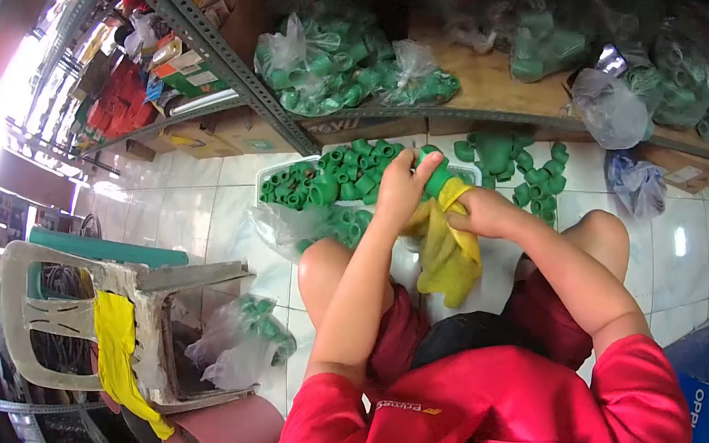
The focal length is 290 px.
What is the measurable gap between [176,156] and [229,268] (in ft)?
2.693

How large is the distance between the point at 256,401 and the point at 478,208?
1.034 meters

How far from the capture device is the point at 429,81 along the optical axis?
0.530 metres

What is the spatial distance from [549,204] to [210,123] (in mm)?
1104

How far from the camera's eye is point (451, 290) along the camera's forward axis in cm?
53.3

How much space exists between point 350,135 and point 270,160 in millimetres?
405

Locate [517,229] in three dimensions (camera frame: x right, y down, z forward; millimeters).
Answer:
(207, 12, 323)

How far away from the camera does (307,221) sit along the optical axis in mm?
678

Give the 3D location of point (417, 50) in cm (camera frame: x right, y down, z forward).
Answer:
(12.5, -36.1, 51.4)

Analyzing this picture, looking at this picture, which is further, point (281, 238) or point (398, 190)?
point (281, 238)

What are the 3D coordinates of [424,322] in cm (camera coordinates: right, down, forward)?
(11.9, 17.7, 46.7)

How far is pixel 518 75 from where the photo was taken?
20.41 inches

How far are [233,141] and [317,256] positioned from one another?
2.491ft

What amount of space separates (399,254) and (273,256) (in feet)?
1.473

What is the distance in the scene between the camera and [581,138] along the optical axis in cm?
66.8

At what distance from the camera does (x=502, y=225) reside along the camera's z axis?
0.332 m

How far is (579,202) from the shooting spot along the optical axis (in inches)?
27.83

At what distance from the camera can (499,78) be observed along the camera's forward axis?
1.803 feet

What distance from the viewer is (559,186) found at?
68.5 centimetres
